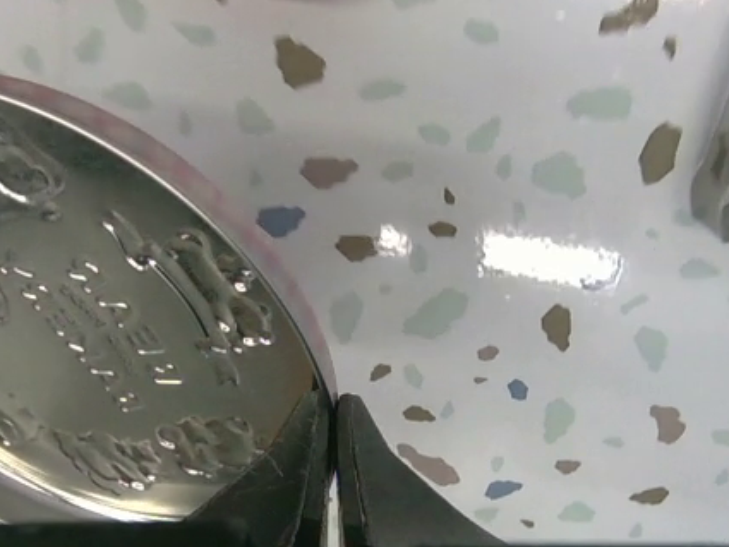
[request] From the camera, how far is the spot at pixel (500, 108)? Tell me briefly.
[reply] 23.9 cm or so.
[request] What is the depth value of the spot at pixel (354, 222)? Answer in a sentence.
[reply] It's about 25.7 cm away.
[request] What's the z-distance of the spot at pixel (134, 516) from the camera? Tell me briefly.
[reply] Roughly 18.5 cm from the viewpoint.
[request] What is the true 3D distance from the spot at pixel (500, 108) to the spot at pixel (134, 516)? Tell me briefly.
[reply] Best guess: 17.7 cm.
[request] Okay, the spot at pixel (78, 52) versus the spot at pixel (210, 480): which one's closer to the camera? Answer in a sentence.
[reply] That's the spot at pixel (210, 480).
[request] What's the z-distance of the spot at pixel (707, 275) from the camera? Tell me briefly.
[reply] About 25.1 cm.
